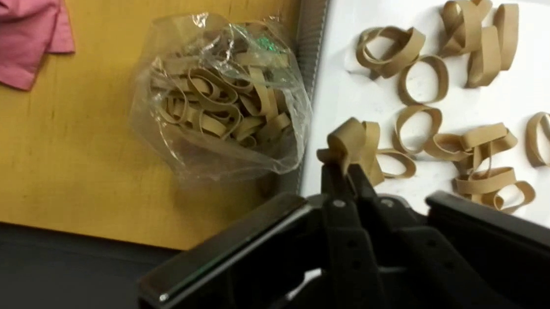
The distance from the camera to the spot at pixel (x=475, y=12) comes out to 28 cm.
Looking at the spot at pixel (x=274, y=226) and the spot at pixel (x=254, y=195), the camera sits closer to the spot at pixel (x=274, y=226).
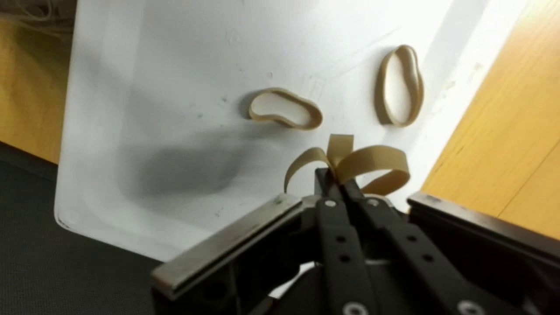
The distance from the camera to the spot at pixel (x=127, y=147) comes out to 25 cm.
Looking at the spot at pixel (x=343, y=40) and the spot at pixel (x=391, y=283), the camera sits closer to the spot at pixel (x=391, y=283).
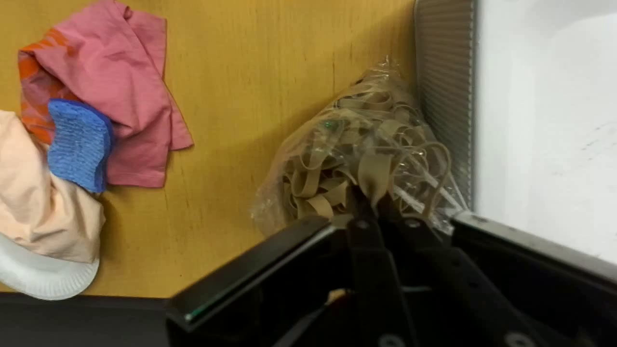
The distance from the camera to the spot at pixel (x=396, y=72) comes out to 39 cm.
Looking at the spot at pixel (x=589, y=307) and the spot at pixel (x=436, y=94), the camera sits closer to the spot at pixel (x=589, y=307).
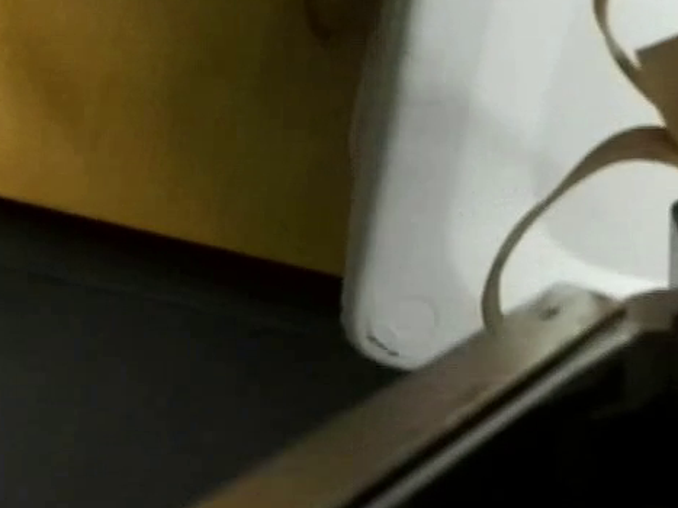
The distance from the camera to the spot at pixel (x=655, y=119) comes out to 27 cm.
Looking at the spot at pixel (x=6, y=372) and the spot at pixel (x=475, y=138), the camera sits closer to the spot at pixel (x=475, y=138).
